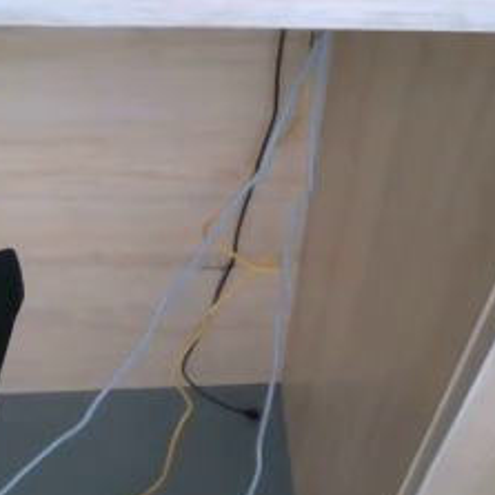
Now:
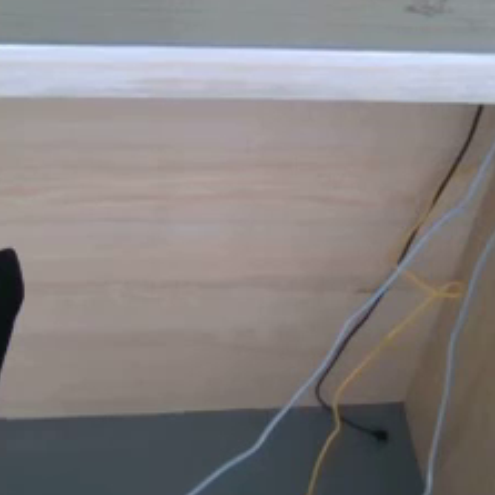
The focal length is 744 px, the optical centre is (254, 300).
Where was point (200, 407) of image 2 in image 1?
[73, 386]
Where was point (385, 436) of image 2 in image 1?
[256, 416]
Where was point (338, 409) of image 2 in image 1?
[212, 389]
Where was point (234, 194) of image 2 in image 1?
[53, 169]
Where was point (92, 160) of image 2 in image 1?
out of view
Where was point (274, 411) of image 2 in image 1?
[147, 391]
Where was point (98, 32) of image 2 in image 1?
out of view
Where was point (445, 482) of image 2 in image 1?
[297, 461]
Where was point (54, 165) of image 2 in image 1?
out of view
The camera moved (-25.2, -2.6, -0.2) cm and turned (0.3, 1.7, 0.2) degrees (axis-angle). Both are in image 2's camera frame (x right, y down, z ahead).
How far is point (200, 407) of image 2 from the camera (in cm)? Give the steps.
In image 1: (73, 386)
Lens distortion: small
Corrected for the turn = (73, 386) rotated by (-0.3, -1.7, -0.2) degrees = (50, 391)
Parallax in x = 50 - 200 = -150 px
Pixels from centre = 50 - 254 = -204 px
Depth = (focal length · move right - pixels from centre · move ahead) / parallax = (744 · (-25.2) - (-204) · (-0.2)) / (-150) = (-18748.8 - 40.8) / (-150) = -18789.6 / (-150) = 125.3 cm
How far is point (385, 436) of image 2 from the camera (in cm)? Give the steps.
In image 1: (256, 416)
Lens distortion: small
Corrected for the turn = (256, 416) rotated by (-0.3, -1.7, -0.2) degrees = (234, 420)
Parallax in x = 234 - 385 = -151 px
Pixels from centre = 234 - 254 = -20 px
Depth = (focal length · move right - pixels from centre · move ahead) / parallax = (744 · (-25.2) - (-20) · (-0.2)) / (-151) = (-18748.8 - 4) / (-151) = -18752.8 / (-151) = 124.2 cm
